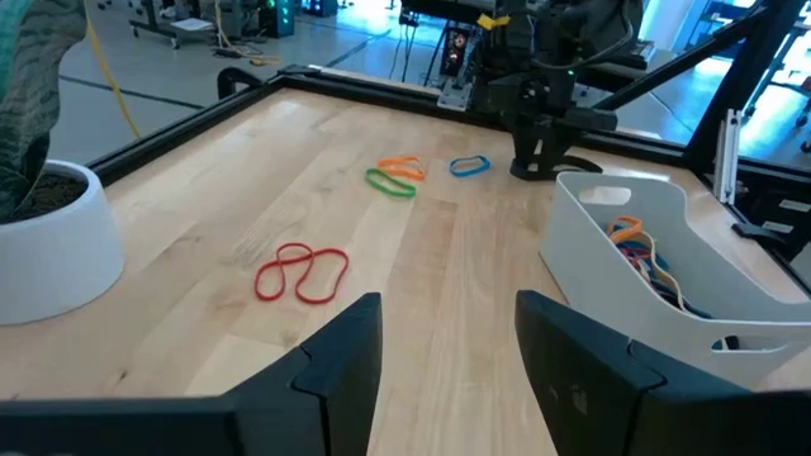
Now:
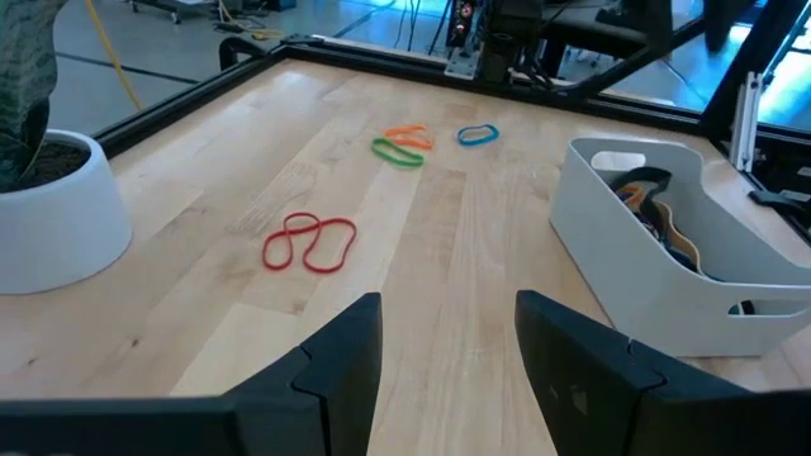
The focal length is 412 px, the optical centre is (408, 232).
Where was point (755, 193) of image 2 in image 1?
[739, 225]
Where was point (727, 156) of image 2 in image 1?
[711, 188]
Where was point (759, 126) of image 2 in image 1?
[740, 159]
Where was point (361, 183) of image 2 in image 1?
[354, 213]
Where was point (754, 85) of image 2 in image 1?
[734, 121]
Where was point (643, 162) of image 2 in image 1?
[628, 196]
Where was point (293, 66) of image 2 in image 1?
[289, 95]
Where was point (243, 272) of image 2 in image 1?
[235, 303]
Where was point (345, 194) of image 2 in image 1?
[338, 224]
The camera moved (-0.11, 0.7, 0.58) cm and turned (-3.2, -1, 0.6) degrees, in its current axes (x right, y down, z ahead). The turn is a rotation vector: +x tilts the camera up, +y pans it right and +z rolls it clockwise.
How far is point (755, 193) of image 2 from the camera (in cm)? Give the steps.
Same point in image 1: (739, 225)
Lens distortion: small
Without the rotation = (739, 225) rotated by (3.2, 1, -0.6) degrees = (752, 198)
Shift in y = 198 - 193 = 5 px, too small to triangulate
Depth ≈ 50.2 cm
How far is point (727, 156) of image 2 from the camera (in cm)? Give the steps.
Same point in image 1: (711, 188)
Lens distortion: small
Without the rotation = (711, 188) rotated by (3.2, 1, -0.6) degrees = (724, 161)
Shift in y = 161 - 156 = 5 px, too small to triangulate
Depth ≈ 59.9 cm
